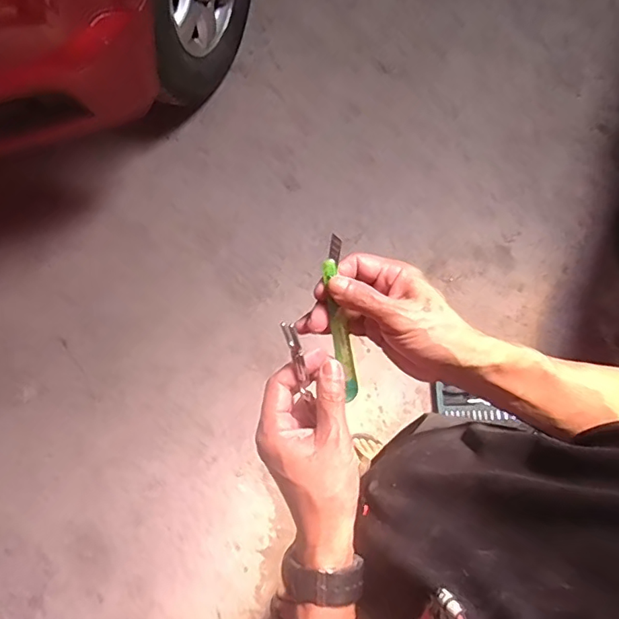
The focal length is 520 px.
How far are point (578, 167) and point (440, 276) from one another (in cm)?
60.9

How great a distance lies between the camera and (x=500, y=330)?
4.957 ft

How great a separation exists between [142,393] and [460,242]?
1.040m

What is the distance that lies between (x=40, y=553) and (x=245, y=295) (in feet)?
2.745

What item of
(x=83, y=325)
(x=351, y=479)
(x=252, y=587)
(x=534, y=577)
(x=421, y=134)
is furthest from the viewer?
(x=421, y=134)

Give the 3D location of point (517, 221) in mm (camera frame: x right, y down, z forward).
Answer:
(647, -274, 1612)

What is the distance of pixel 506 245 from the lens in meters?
1.581

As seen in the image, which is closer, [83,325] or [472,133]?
[83,325]

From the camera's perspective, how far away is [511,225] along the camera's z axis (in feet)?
5.272

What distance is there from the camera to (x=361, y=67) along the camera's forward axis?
5.842 feet

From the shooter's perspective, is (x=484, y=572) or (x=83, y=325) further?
(x=83, y=325)

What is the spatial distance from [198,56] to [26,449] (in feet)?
4.010

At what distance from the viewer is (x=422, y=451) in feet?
1.468

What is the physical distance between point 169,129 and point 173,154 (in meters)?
0.075

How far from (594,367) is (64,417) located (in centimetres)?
135.1

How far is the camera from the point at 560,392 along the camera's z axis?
0.426 meters

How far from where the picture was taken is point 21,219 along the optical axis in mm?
1583

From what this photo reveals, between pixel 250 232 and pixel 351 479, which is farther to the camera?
pixel 250 232

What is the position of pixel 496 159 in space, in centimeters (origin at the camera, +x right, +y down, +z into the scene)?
(62.2, -50.1, 172.5)

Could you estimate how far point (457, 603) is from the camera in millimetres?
275

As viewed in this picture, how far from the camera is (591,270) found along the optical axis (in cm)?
147.7

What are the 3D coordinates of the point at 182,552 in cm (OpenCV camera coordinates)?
(-31.7, 60.7, 129.2)

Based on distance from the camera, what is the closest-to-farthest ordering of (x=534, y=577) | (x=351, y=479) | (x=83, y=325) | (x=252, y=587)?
(x=534, y=577), (x=351, y=479), (x=252, y=587), (x=83, y=325)
